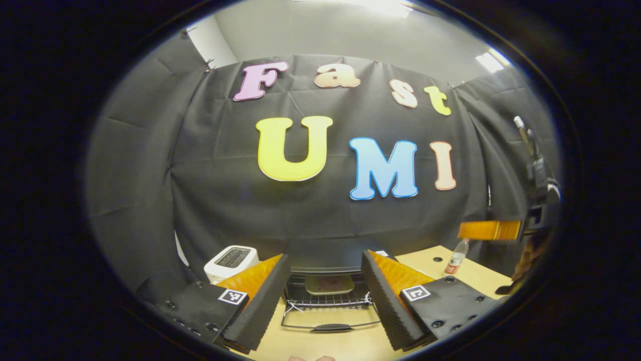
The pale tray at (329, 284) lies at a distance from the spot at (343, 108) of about 85.1 cm.
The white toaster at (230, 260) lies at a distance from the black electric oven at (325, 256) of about 31.6 cm.
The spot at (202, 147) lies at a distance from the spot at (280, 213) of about 55.0 cm.
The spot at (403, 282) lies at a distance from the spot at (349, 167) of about 63.8 cm.
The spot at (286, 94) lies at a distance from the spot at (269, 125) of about 22.1 cm.
